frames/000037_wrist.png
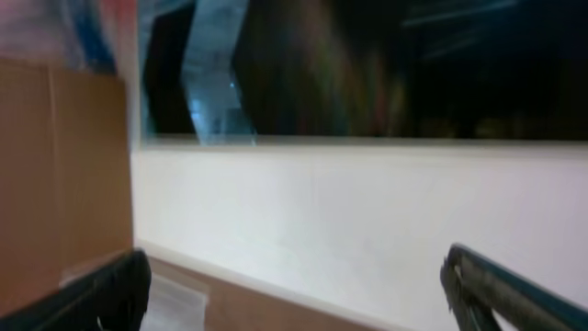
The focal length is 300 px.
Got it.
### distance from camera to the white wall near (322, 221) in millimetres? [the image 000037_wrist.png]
668

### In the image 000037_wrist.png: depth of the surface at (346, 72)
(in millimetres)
640

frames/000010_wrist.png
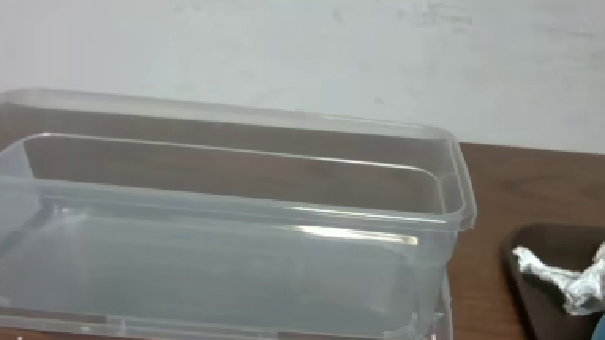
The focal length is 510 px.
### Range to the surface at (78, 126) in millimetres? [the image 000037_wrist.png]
894

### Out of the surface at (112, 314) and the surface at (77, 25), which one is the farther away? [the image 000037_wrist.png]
surface at (77, 25)

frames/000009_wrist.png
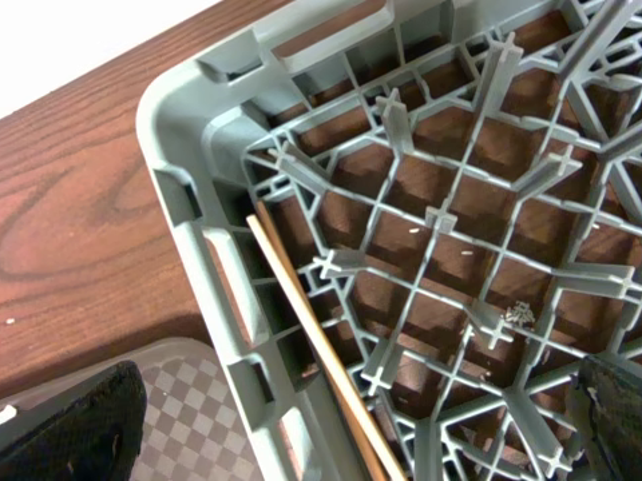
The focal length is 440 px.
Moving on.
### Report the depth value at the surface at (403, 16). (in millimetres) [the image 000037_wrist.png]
571

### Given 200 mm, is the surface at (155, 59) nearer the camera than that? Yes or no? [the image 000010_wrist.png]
No

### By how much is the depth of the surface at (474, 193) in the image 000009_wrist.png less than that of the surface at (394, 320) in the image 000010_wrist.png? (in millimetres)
50

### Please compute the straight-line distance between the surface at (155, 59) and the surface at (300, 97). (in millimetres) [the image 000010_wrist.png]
160

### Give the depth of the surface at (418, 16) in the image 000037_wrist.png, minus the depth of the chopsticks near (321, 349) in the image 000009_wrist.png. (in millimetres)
342

